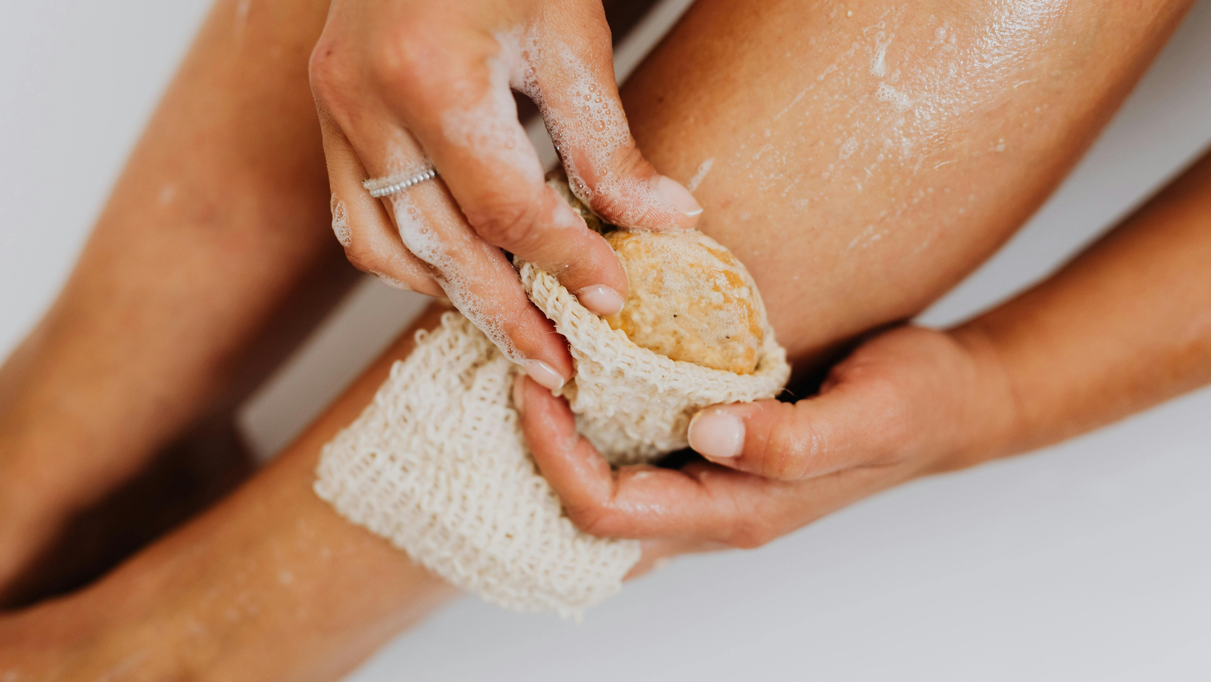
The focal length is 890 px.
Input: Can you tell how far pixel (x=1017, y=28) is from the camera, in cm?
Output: 23.5cm
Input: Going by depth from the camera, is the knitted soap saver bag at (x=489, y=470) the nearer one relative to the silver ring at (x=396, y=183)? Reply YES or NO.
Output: NO
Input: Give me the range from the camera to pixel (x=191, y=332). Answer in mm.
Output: 321mm
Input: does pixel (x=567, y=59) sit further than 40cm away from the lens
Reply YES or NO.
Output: NO
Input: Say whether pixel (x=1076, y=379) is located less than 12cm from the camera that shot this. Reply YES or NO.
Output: NO
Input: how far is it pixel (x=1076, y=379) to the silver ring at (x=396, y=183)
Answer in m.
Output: 0.227m
